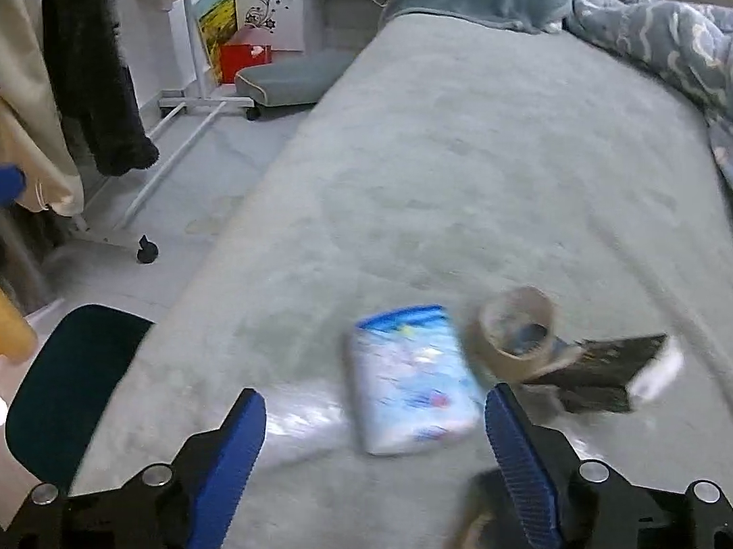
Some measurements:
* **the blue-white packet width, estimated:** 5.9 centimetres.
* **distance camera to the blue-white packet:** 19.4 centimetres.
